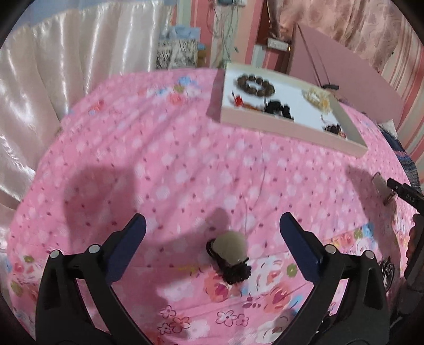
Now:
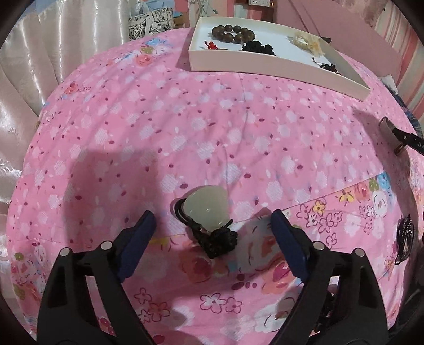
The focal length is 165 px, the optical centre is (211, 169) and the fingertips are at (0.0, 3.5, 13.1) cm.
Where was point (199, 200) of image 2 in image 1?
[225, 241]
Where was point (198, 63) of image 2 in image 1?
[227, 118]
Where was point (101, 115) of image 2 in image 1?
[135, 148]
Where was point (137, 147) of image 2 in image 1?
[172, 188]
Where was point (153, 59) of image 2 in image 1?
[185, 100]
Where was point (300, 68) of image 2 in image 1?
[309, 132]
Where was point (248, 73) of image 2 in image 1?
[266, 132]
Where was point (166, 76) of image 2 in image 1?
[197, 123]
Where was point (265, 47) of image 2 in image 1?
[284, 108]
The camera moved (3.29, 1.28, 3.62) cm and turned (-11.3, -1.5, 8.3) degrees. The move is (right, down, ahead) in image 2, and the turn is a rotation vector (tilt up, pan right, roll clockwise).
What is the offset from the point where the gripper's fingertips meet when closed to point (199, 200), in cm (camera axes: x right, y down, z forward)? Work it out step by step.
Same point in image 1: (225, 241)
Lens distortion: small
Without the rotation = (225, 241) rotated by (11.3, 1.5, -8.3) degrees = (236, 202)
Parallax in x = 236 - 199 = 37 px
Pixels from centre = 236 - 211 = 25 px
Depth = (focal length × move right - pixels from centre × move ahead) / parallax = (165 × 3.29 - 25 × 3.62) / 37 = (542.85 - 90.5) / 37 = 452.35 / 37 = 12.2 cm
Right of the camera = (x - centre x) × depth / focal length = (199 - 211) × 12.2 / 165 = -0.9 cm
Down from the camera = (y - centre y) × depth / focal length = (200 - 169) × 12.2 / 165 = 2.3 cm
Offset = (right, down, depth) - fingertips = (-0.9, 2.3, 12.2) - (0.0, 3.5, 13.1) = (-0.9, -1.2, -0.9) cm
Is that point where the fingertips would close? maybe
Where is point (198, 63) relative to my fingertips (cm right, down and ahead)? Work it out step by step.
Same point in image 1: (227, 118)
Lens distortion: too large to triangulate
Depth ≈ 18.3 cm
Right of the camera ≈ -1.7 cm
Down from the camera ≈ -13.9 cm
Offset = (right, down, depth) - fingertips = (-1.7, -13.9, 18.3) - (0.0, 3.5, 13.1) = (-1.7, -17.4, 5.2) cm
Is that point where the fingertips would close? no
